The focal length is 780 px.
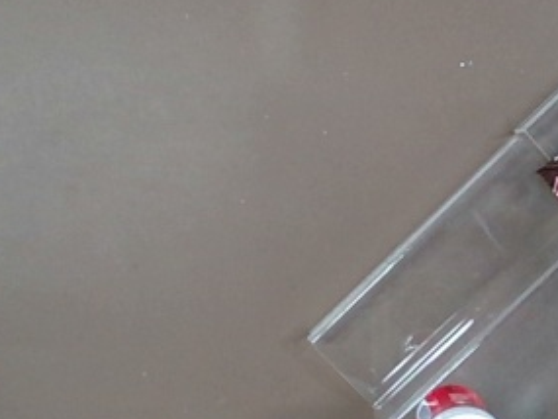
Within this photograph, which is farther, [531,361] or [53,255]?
[53,255]

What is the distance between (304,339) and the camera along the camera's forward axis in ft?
2.04

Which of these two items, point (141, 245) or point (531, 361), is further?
point (141, 245)

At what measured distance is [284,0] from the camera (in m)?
0.62

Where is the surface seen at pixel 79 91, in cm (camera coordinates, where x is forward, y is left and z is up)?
(63.8, 15.4, 9.1)

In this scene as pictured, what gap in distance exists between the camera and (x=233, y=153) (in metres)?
0.62

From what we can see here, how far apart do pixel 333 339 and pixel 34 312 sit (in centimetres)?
24.2

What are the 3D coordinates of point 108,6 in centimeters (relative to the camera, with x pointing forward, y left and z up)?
(63.5, 12.9, 15.5)

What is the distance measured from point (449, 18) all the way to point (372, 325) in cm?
24.7

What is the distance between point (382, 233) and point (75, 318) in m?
0.26

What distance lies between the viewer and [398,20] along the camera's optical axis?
60.9 centimetres

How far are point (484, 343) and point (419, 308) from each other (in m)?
0.06

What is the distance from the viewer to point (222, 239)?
62.6 centimetres

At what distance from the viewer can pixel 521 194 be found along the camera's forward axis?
0.60 m

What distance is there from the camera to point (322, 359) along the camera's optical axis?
619mm

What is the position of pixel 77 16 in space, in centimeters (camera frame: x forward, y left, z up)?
(63.8, 15.3, 14.7)

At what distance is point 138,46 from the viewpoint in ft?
2.07

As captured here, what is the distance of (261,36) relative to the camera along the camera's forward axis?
0.62 m

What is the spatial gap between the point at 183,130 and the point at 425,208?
7.88 inches

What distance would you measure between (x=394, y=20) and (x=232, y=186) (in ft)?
0.59
